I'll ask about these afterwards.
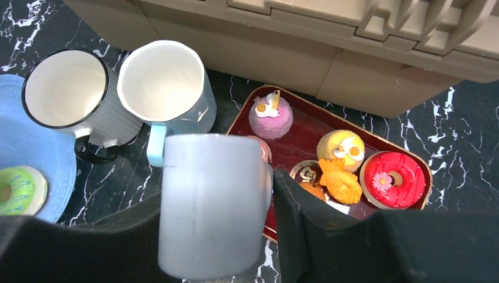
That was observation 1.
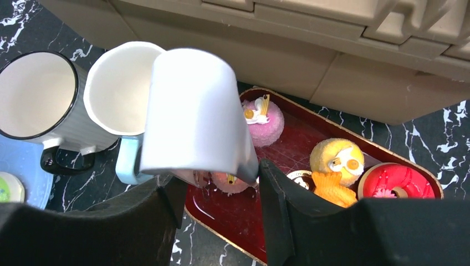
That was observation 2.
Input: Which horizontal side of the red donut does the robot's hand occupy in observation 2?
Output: Left.
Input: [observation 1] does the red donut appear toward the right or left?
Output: Right.
